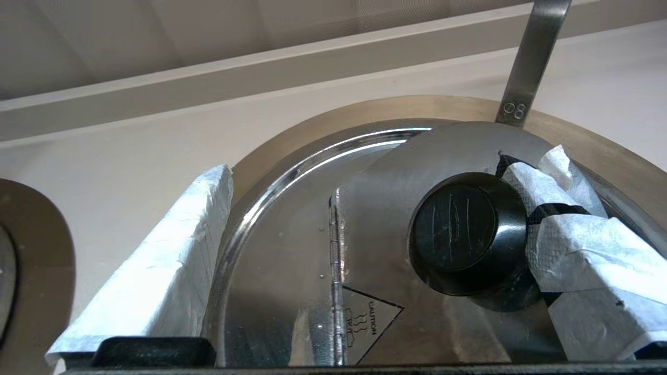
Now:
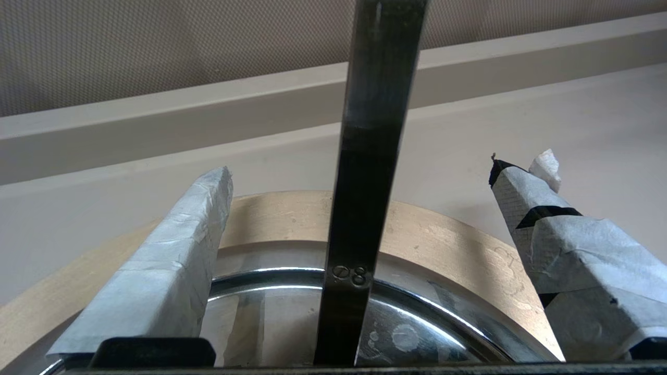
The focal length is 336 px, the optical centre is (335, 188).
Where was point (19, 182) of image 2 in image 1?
[269, 87]
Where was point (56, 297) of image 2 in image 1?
[317, 129]
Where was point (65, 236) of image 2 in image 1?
[303, 112]
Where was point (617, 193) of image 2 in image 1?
out of view
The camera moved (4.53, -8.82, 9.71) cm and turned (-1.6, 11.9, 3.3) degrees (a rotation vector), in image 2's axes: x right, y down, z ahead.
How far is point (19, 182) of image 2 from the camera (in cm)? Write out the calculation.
Match in image 1: (269, 87)
Lens distortion: small
With the camera's turn undone = (269, 87) rotated by (1.6, -11.9, -3.3) degrees = (185, 76)
Disparity in x = 185 - 19 = 166 px
Pixels from centre = 185 - 335 = -150 px
Depth = (focal length · move right - pixels from centre · move ahead) / disparity = (336 · 4.53 - (-150) · 9.71) / 166 = (1522.08 - (-1456.5)) / 166 = 2978.58 / 166 = 17.9 cm
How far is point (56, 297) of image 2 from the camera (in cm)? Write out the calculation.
Match in image 1: (317, 129)
Lens distortion: small
With the camera's turn undone = (317, 129) rotated by (1.6, -11.9, -3.3) degrees = (241, 120)
Disparity in x = 241 - 56 = 185 px
Pixels from centre = 241 - 335 = -94 px
Depth = (focal length · move right - pixels from centre · move ahead) / disparity = (336 · 4.53 - (-94) · 9.71) / 185 = (1522.08 - (-912.74)) / 185 = 2434.82 / 185 = 13.2 cm
